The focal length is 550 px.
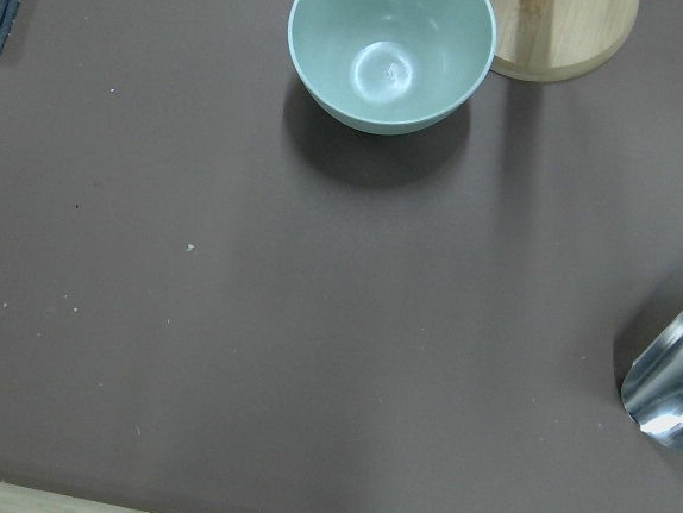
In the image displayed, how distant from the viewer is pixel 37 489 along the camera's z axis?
13.84 inches

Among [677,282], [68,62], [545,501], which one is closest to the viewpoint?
[545,501]

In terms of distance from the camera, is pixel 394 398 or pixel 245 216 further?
pixel 245 216

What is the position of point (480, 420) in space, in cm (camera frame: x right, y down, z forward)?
(8.9, 10.6, 35.7)

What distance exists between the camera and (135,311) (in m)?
0.38

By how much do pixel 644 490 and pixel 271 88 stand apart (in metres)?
0.37

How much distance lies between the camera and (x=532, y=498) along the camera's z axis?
0.35 meters

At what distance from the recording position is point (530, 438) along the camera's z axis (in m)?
0.35

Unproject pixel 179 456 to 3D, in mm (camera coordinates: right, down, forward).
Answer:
(-105, 129, 356)

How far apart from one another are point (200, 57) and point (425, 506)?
0.35 m

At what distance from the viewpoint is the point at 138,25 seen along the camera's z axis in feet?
1.39

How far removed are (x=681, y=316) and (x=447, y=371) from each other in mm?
145

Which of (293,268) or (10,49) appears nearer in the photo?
(293,268)

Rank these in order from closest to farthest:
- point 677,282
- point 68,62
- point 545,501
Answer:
point 545,501 → point 677,282 → point 68,62

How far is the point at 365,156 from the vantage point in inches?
15.62

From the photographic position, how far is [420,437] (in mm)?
355

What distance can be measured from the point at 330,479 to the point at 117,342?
0.553ft

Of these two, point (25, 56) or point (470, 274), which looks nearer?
point (470, 274)

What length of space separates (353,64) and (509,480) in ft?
0.99

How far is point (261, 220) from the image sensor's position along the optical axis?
38.8cm

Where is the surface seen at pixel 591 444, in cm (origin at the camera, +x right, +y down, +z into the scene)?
(15.9, 11.9, 35.2)

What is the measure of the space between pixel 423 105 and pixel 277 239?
0.14 m

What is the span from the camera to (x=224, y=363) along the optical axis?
36.8 cm
